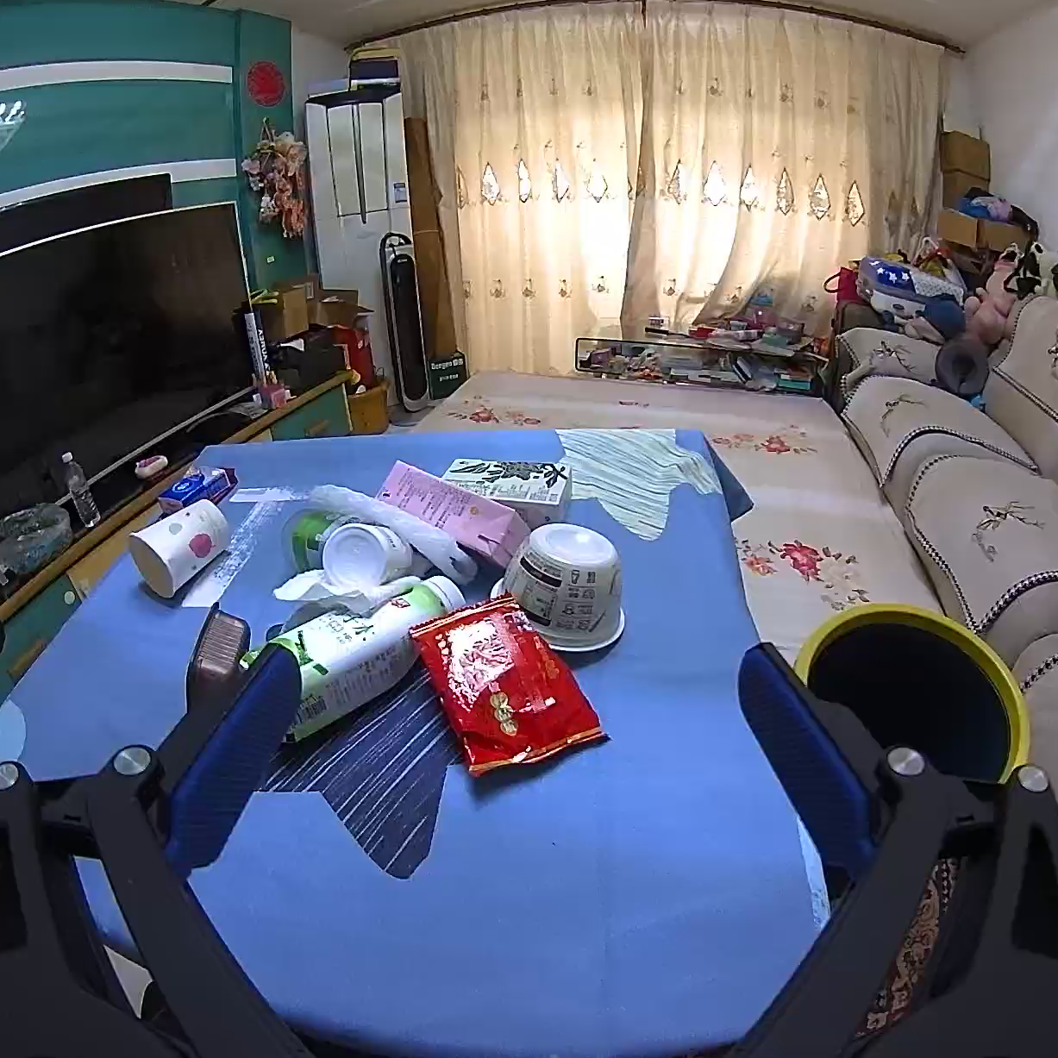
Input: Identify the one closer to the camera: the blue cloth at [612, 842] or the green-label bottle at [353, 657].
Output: the blue cloth
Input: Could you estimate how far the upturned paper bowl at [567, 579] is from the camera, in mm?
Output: 318 mm
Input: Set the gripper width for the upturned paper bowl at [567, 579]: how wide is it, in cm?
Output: 9 cm
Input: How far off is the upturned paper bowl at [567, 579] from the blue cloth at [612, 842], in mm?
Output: 156 mm
